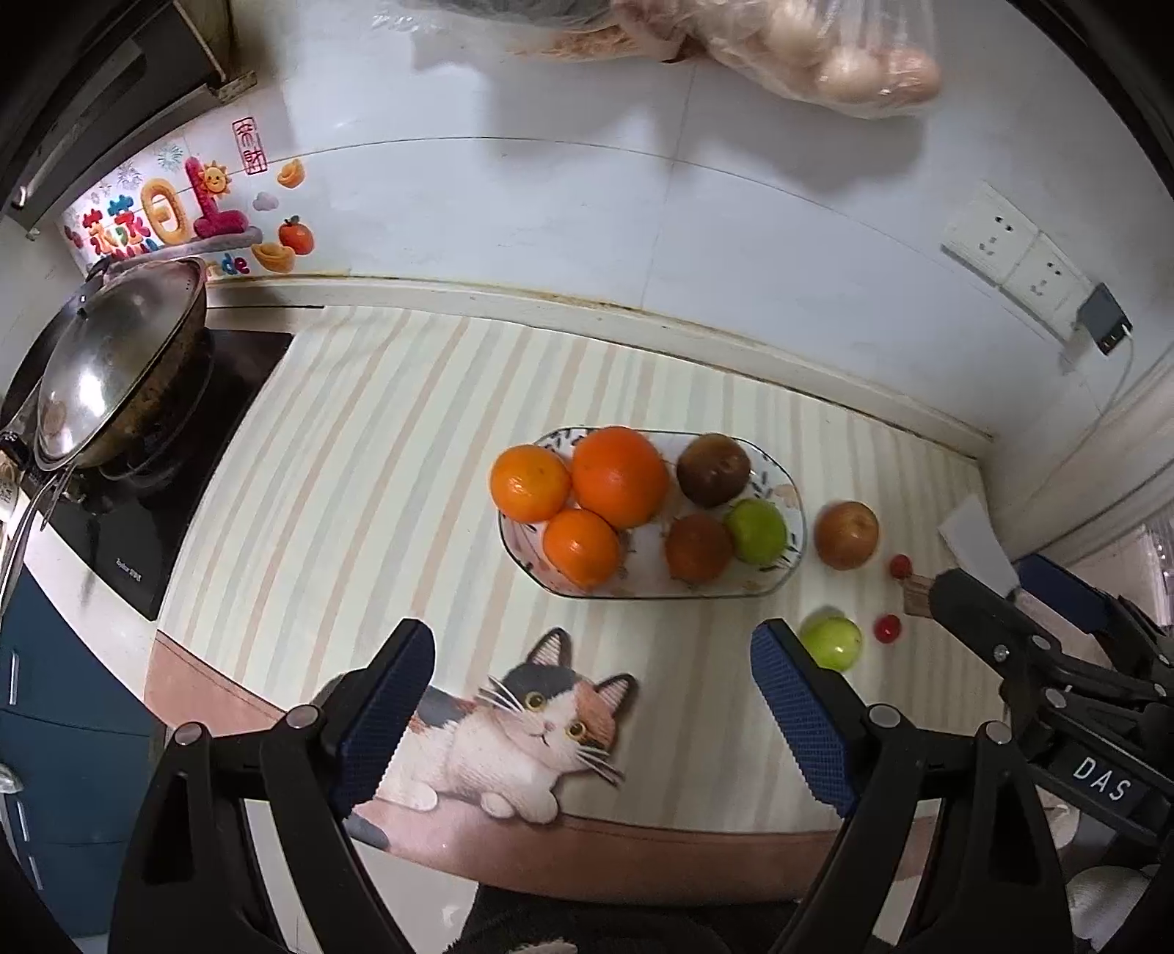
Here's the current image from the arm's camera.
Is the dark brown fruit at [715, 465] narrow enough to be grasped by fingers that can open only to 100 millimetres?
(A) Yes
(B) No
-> (A)
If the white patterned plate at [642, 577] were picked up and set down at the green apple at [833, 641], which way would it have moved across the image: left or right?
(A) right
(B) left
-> (A)
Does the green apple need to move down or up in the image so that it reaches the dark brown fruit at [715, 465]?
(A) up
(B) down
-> (A)
